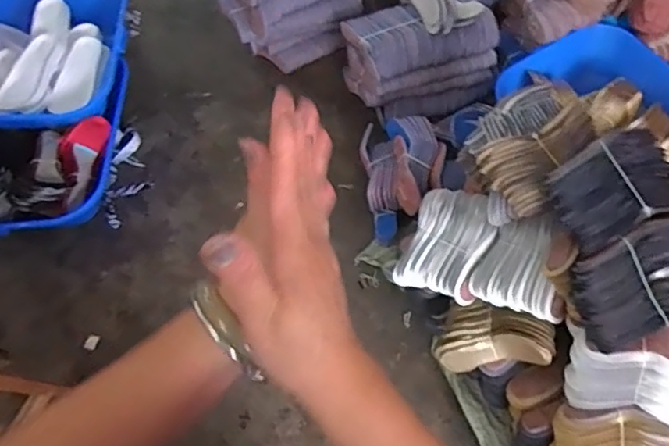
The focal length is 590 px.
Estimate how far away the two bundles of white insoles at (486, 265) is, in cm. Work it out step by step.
Edge pixels: (391, 275), (561, 310)
Physical span ≈ 38.7 cm
Span in the image = √((561 - 391)² + (310 - 275)²) = 174 px
Distance = focal length · physical span / span in the image = 590 · 38.7 / 174 = 131.2 cm
